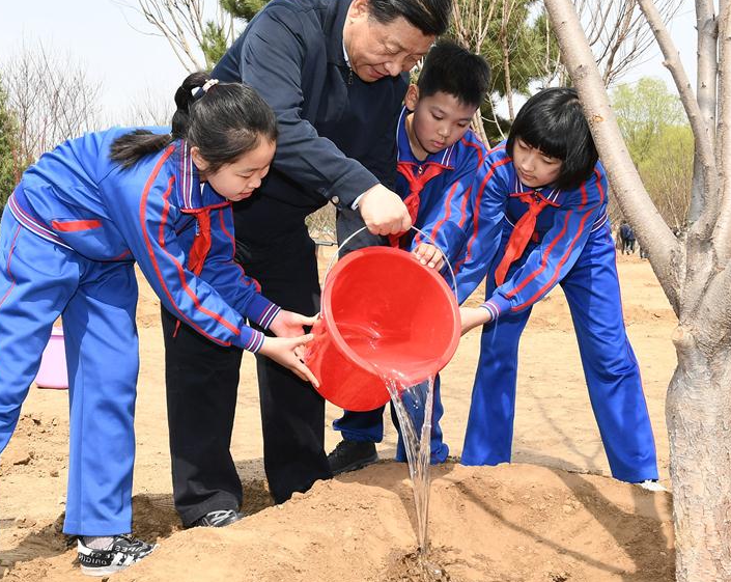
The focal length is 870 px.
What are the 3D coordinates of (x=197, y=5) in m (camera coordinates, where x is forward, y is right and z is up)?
(13.07, -2.57, 4.36)

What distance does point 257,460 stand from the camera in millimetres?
4404

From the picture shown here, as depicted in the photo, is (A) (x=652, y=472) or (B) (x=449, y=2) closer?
(B) (x=449, y=2)

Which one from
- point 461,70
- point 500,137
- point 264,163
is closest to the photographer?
point 264,163

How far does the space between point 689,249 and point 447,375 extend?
498 cm

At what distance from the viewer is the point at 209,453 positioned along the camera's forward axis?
10.2 feet

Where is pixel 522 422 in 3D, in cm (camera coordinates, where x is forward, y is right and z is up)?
(529, 94, -79)

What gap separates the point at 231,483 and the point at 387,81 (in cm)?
153

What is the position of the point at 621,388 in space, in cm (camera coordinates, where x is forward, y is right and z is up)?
(339, 98, -37)

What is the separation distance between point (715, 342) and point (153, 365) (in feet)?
19.0

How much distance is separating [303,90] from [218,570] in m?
1.49

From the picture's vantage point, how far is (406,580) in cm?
244

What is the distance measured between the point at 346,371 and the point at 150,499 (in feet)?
4.67

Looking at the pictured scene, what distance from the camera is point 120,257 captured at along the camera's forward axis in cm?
269

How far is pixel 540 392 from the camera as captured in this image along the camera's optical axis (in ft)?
20.3

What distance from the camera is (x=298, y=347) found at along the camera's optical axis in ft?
8.99

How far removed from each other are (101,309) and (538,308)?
320 inches

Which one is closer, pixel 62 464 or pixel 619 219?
pixel 62 464

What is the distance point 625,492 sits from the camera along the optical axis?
2.98 meters

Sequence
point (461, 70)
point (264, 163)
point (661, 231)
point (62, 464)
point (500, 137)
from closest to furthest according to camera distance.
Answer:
point (661, 231), point (264, 163), point (461, 70), point (62, 464), point (500, 137)

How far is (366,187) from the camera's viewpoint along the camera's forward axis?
2492 mm

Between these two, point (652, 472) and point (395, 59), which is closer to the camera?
point (395, 59)

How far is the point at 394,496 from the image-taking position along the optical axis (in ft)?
9.27
